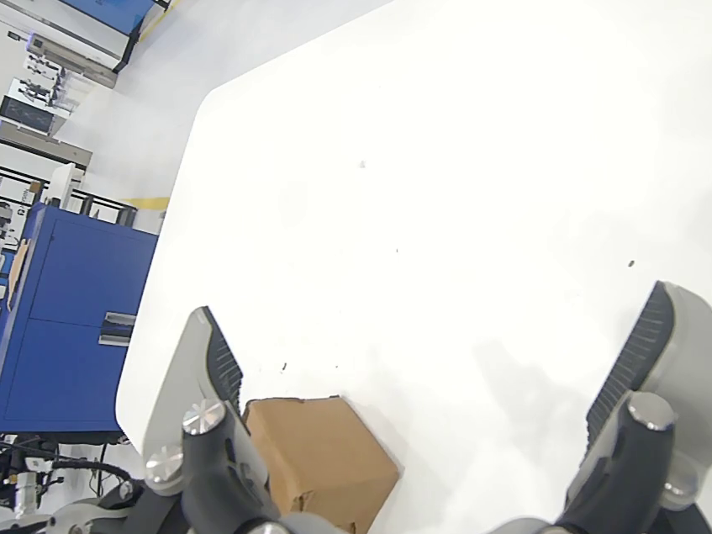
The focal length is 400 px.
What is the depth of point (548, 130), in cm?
26.4
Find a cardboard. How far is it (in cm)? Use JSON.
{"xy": [325, 461], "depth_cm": 23.7}
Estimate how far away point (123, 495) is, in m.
0.208
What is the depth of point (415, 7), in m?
0.377
